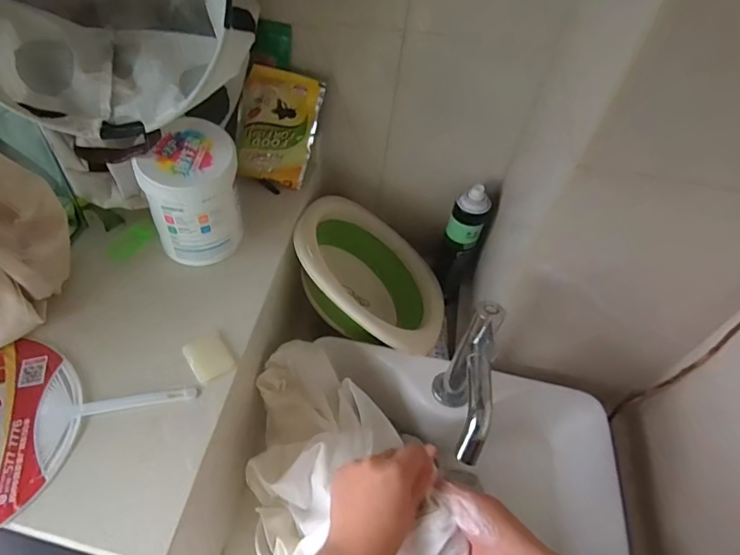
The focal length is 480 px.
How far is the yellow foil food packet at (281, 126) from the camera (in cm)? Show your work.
Edges: (290, 70), (262, 179)
Real span ≈ 15.4 cm
Span in the image = sqrt((290 - 262)^2 + (179 - 70)^2) = 113 px
Depth = focal length * real span / span in the image = 480 * 15.4 / 113 = 65.4 cm
